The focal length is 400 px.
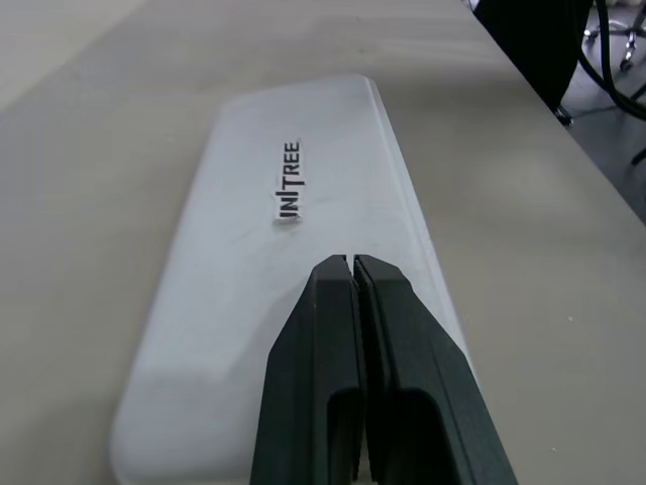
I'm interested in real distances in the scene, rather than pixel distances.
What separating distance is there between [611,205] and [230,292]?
18.7 centimetres

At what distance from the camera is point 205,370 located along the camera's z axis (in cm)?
9.1

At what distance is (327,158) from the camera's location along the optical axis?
0.15 metres

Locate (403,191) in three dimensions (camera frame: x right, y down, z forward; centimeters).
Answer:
(2.8, -1.8, 13.6)

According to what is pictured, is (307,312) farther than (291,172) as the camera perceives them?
No

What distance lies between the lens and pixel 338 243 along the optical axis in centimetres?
11.8

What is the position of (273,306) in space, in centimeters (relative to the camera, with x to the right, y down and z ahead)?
(-1.3, 1.6, 10.5)

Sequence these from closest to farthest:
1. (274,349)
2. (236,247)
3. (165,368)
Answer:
1. (274,349)
2. (165,368)
3. (236,247)

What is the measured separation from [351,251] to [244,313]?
0.114 feet

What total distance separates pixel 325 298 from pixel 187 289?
54 millimetres

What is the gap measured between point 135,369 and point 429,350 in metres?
0.07

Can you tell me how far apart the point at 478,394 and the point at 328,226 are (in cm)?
7.1

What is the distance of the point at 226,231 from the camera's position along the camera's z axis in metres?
0.13

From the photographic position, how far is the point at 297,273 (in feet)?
0.37

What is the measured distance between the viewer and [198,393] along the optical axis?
0.09 metres

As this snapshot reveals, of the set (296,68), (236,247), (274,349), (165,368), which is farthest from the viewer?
(296,68)

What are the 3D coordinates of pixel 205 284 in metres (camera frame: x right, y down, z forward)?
(-0.033, 0.011, 0.111)

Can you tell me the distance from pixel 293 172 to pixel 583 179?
0.526ft

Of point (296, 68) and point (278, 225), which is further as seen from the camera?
point (296, 68)

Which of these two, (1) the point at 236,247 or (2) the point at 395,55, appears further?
(2) the point at 395,55

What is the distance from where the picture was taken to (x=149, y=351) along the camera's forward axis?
0.10 metres

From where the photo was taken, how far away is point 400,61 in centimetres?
31.5

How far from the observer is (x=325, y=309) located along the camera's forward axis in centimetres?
7.1
